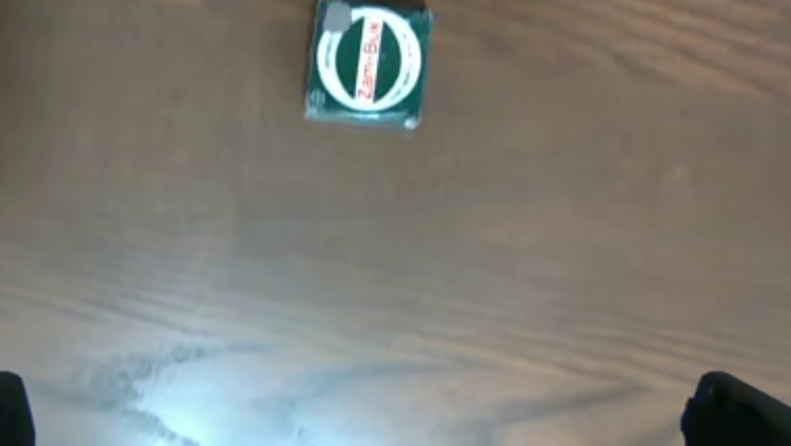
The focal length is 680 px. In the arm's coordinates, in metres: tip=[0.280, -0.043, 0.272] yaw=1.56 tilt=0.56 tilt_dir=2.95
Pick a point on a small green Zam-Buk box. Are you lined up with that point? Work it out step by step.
Small green Zam-Buk box: pixel (373, 26)
Where the gripper would land: (293, 283)
Error right in the picture ≈ 0.041 m
Error up in the picture ≈ 0.137 m
Picture right, in the arm's axes = (cos(yaw), sin(yaw)) = (cos(1.56), sin(1.56)) = (0.011, 1.000)
Picture up, in the arm's axes = (-sin(yaw), cos(yaw)) = (-1.000, 0.011)
Move = error right × picture right + error up × picture up = 0.041 × (0.011, 1.000) + 0.137 × (-1.000, 0.011) = (-0.137, 0.043) m
New position = tip + move = (0.280, -0.043) + (-0.137, 0.043) = (0.143, 0.000) m
Length of the move = √((-0.137)² + 0.043²) = 0.144 m
Lined up (within 0.02 m)? 0.144 ≥ 0.02, so no
